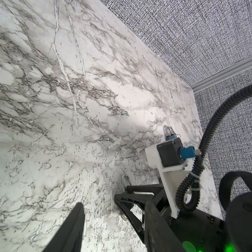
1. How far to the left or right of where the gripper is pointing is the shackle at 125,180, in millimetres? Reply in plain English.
The sideways correction needed to align the end effector with the shackle at 125,180 is 27 millimetres to the right.
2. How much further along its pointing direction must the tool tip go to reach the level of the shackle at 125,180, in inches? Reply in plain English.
Projected onto the approach axis, the distance from the fingertips to the shackle at 125,180 comes to 6.3 inches.
